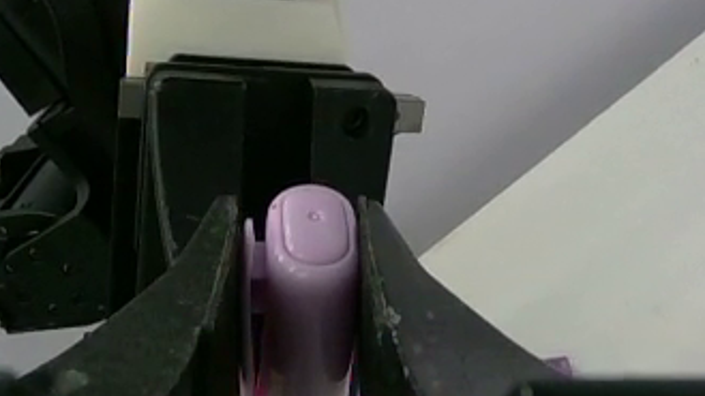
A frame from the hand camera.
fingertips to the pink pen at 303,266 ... 1.1 inches.
